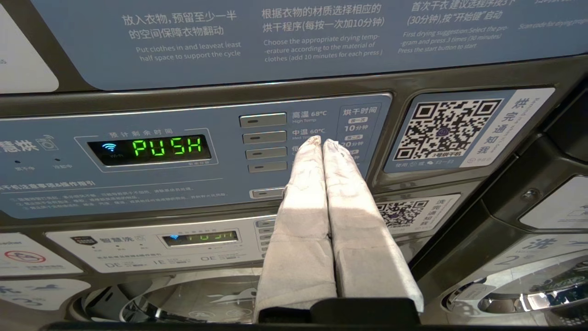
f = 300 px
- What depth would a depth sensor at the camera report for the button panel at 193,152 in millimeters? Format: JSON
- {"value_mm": 197}
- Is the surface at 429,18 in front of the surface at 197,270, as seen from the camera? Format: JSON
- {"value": true}
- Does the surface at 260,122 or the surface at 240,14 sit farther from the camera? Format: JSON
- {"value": "surface at 260,122"}
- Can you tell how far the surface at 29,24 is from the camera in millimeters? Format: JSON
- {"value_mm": 124}
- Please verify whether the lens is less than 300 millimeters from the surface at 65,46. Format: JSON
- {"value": true}
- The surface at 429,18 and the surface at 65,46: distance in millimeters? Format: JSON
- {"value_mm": 170}
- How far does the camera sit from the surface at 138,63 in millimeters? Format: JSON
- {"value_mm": 144}
